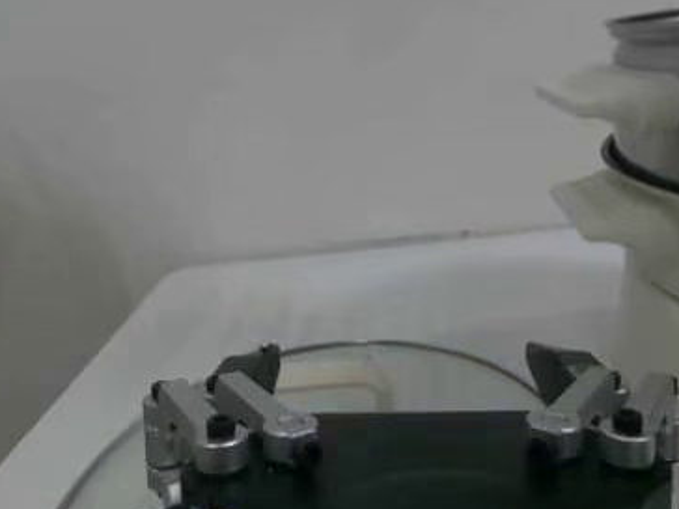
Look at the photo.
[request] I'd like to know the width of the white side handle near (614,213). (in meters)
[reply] about 0.030 m
